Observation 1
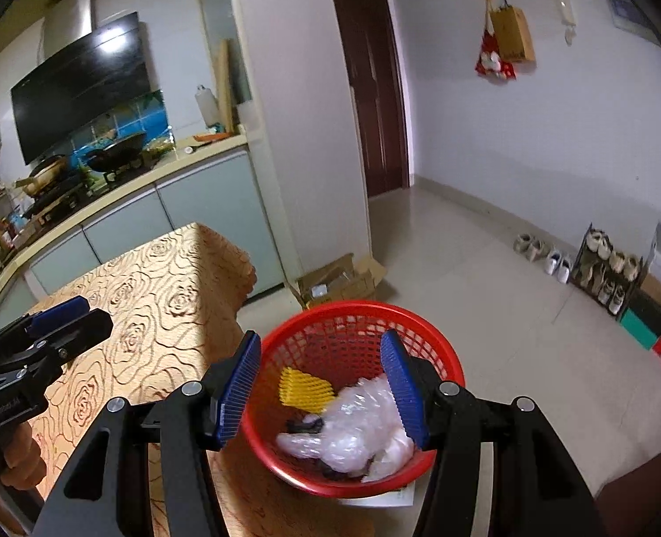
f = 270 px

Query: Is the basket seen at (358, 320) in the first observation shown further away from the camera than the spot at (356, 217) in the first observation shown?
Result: no
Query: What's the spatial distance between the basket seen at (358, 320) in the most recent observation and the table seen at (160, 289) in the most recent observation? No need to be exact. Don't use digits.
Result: thirty-one centimetres
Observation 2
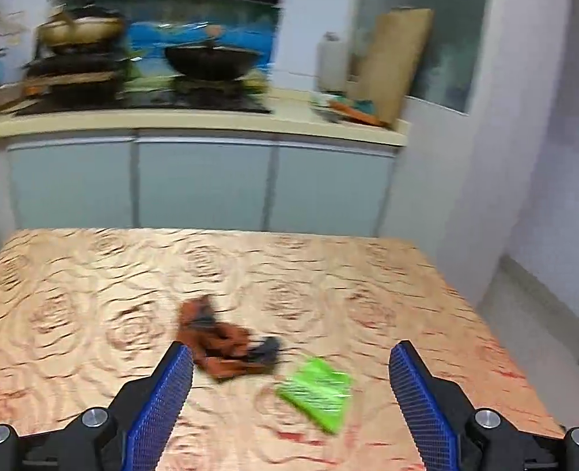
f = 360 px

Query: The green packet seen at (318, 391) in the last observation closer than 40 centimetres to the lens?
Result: yes
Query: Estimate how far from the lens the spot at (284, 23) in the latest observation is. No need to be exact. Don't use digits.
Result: one hundred twenty-three centimetres
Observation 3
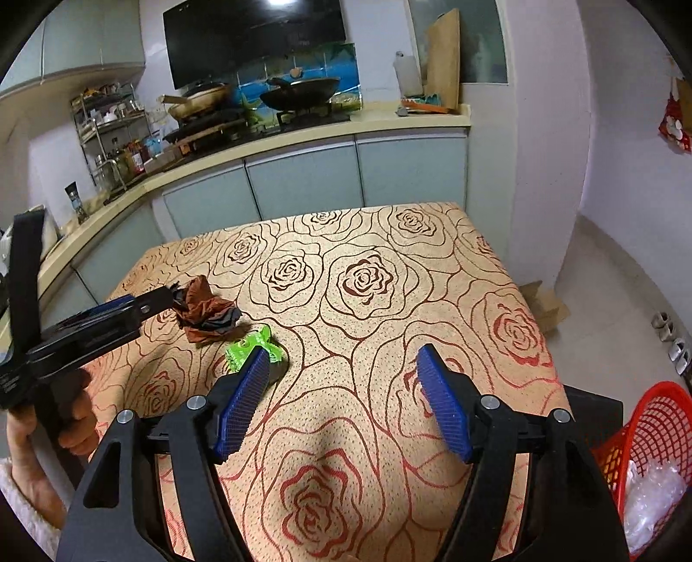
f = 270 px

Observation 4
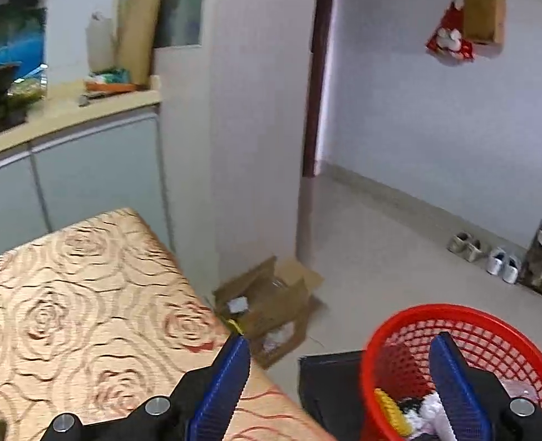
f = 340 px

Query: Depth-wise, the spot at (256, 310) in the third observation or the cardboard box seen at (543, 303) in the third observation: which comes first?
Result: the spot at (256, 310) in the third observation
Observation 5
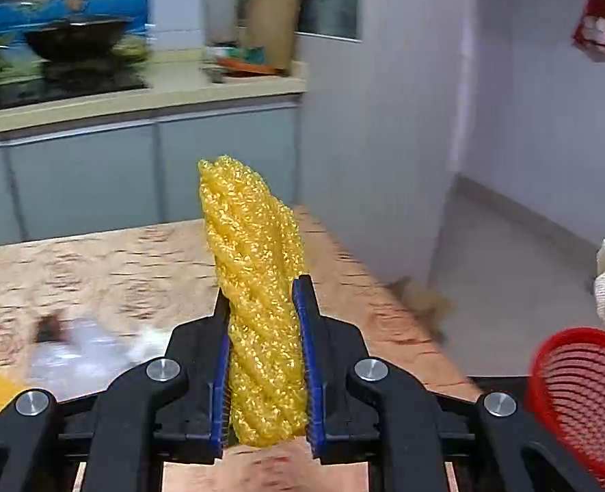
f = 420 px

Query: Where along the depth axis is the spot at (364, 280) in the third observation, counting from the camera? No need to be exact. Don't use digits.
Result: twenty-nine centimetres
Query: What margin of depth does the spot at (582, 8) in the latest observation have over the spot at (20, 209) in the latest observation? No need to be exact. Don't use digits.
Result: fifty-four centimetres
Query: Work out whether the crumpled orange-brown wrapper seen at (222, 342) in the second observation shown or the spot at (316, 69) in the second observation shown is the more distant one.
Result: the spot at (316, 69) in the second observation shown
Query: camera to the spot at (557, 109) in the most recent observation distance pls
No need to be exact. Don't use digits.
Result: one hundred sixty-nine centimetres
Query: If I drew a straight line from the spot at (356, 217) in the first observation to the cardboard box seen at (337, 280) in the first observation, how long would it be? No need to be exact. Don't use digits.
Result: twenty-five centimetres
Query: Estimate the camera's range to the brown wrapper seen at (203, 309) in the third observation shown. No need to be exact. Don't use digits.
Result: twenty-four centimetres
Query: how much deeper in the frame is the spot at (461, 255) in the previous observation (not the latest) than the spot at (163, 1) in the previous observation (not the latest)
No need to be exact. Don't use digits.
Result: seventy-six centimetres
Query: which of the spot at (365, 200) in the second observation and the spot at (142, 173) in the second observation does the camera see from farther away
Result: the spot at (365, 200) in the second observation
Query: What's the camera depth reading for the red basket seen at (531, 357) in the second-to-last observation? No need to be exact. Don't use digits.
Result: twenty-five centimetres
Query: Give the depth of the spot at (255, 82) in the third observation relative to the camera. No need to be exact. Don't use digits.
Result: ninety-eight centimetres
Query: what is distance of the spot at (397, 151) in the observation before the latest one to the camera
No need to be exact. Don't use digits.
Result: one hundred ninety-three centimetres
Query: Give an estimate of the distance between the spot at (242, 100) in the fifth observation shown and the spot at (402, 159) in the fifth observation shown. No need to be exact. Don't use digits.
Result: forty-one centimetres
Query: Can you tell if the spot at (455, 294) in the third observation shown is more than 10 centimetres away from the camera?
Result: yes
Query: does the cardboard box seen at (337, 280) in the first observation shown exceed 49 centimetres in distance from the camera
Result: yes
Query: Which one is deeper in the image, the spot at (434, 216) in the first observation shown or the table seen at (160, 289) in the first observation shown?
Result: the spot at (434, 216) in the first observation shown
